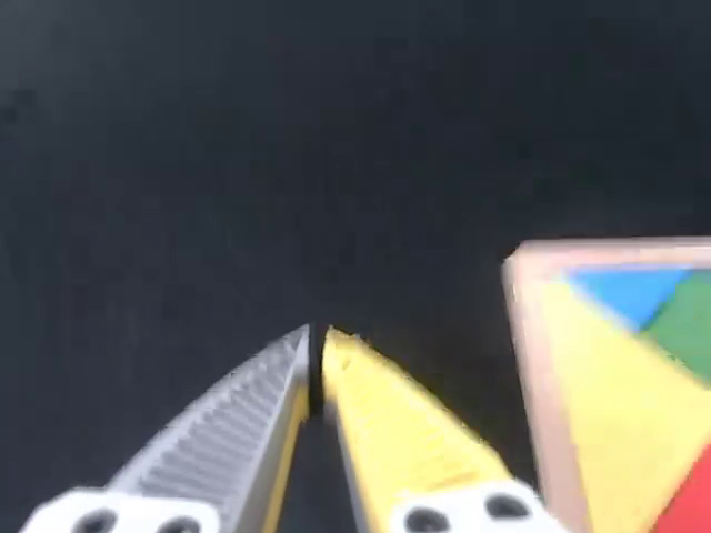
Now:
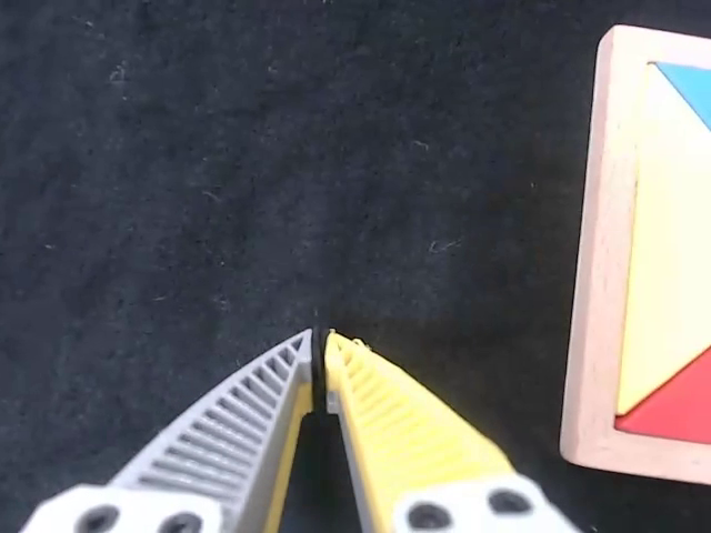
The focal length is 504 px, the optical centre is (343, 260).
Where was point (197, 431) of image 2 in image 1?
on the gripper
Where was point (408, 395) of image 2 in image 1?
on the gripper
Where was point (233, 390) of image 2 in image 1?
on the gripper
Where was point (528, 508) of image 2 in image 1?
on the gripper
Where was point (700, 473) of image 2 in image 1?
out of view
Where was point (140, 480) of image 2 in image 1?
on the gripper
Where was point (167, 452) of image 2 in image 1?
on the gripper
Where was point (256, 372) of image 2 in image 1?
on the gripper
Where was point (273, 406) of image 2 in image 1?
on the gripper
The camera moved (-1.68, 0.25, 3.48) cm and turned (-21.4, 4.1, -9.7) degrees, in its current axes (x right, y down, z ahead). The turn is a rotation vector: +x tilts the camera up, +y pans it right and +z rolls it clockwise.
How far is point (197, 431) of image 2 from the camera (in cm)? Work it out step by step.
Same point in image 1: it moves with the camera, so can't triangulate
Depth ≈ 9.0 cm
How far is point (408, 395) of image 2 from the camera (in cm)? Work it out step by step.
Same point in image 1: it moves with the camera, so can't triangulate
Depth ≈ 10.1 cm
